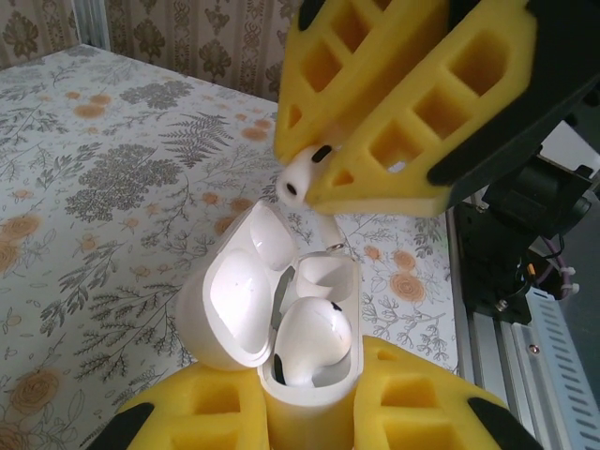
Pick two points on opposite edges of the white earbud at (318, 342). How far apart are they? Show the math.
Real size ≈ 1.5 cm
Edge pixels: (276, 342), (351, 342)
Apparent size = 351 − 276 = 75 px
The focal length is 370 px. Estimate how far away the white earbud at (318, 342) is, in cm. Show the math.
Depth = focal length × real size / apparent size = 370 × 1.5 / 75 = 7.4 cm
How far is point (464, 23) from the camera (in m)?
0.072
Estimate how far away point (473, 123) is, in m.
0.073
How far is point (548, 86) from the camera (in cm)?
6.5
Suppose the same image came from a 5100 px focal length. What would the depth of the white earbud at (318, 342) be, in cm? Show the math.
Depth = focal length × real size / apparent size = 5100 × 1.5 / 75 = 102.0 cm
